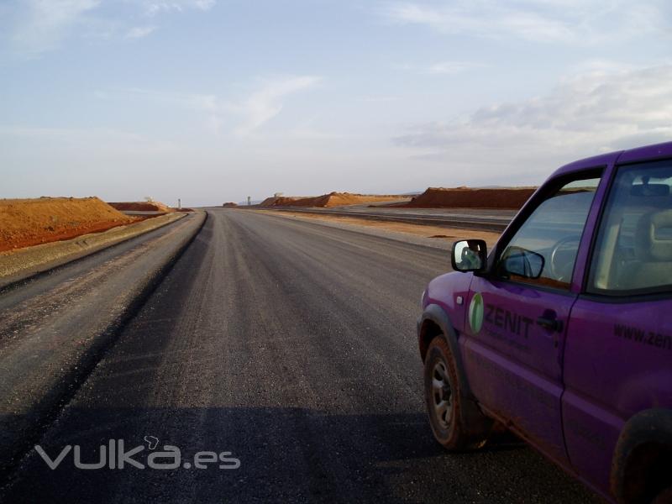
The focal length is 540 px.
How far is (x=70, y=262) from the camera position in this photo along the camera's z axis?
17.9 meters

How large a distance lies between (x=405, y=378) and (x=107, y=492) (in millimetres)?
2900

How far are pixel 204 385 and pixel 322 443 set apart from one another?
5.80ft

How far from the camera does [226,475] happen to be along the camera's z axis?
3.54 metres

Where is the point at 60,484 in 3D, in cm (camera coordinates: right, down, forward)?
(-176, 149, 348)

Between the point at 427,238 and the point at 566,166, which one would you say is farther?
the point at 427,238

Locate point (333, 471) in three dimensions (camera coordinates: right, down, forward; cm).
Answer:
(-1, 142, 353)

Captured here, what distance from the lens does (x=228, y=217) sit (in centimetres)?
6253

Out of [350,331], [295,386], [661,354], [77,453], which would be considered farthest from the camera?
[350,331]

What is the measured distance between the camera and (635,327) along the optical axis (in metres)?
1.98

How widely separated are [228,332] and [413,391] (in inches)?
128

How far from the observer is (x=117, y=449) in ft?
13.1

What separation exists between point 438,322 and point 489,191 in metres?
68.2

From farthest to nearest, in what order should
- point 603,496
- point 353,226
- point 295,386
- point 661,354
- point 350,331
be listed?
point 353,226 → point 350,331 → point 295,386 → point 603,496 → point 661,354

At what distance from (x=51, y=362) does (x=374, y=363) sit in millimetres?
3672

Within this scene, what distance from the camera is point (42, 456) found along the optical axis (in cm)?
389

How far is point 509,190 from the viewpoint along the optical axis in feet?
219

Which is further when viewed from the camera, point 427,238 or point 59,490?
point 427,238

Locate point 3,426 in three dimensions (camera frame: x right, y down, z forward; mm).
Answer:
(-2706, 1419, 4438)

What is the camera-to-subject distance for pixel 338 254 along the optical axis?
17.9m

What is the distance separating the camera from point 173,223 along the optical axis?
166 ft

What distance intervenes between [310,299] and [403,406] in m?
5.23
